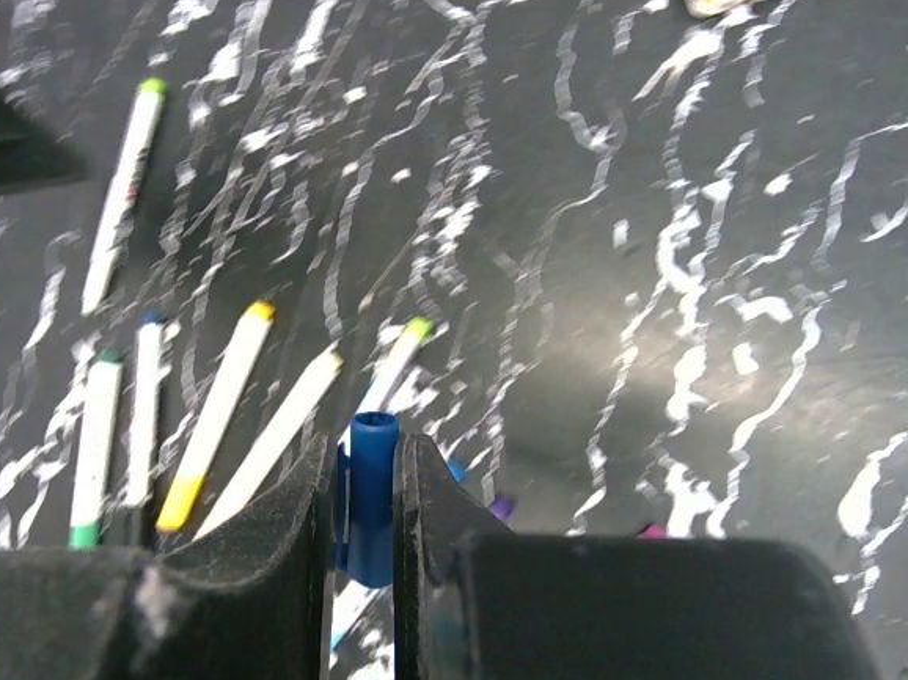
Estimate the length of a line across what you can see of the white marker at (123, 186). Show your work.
Real size ≈ 13.5 cm
Edges: (86, 314), (155, 79)
Size in pixels = √((155 - 86)² + (314 - 79)²) = 245 px
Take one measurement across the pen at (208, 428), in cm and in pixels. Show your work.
Real size ≈ 13.0 cm
Edges: (163, 532), (264, 301)
Size in pixels = √((264 - 163)² + (532 - 301)²) = 252 px
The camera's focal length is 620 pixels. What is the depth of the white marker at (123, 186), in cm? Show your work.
Distance from the camera = focal length × real size / size in pixels = 620 × 13.5 / 245 = 34.2 cm
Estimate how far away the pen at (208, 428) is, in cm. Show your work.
Distance from the camera = focal length × real size / size in pixels = 620 × 13.0 / 252 = 32.0 cm
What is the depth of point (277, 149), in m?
0.309
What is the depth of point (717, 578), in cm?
3.3
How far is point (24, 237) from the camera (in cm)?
36.6
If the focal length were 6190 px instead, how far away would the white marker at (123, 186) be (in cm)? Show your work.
Distance from the camera = focal length × real size / size in pixels = 6190 × 13.5 / 245 = 341.1 cm
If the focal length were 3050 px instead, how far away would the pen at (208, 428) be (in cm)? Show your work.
Distance from the camera = focal length × real size / size in pixels = 3050 × 13.0 / 252 = 157.3 cm
